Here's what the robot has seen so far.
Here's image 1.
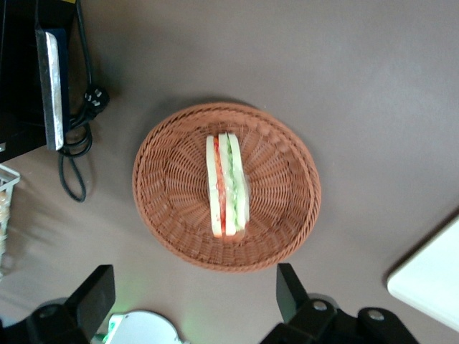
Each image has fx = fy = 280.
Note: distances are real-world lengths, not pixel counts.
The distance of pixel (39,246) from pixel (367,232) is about 26 inches.
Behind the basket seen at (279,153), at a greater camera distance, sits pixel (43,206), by 5 inches.
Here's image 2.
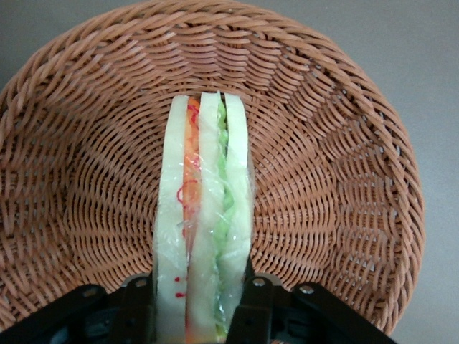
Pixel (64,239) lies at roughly 9 inches from the camera.
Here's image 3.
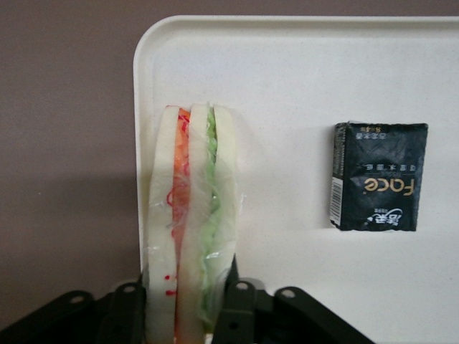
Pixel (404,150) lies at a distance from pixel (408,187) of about 1 inch.
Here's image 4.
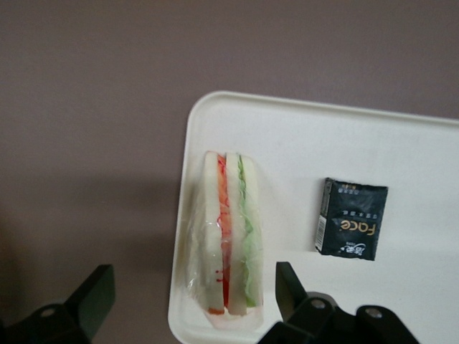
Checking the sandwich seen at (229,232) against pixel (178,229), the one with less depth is the sandwich seen at (229,232).
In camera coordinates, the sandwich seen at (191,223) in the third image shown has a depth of 5 inches.
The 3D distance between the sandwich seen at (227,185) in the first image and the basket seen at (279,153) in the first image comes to 4 inches.
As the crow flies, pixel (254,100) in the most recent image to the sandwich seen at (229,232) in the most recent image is 5 inches.
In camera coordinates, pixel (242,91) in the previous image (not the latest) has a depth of 8 inches.
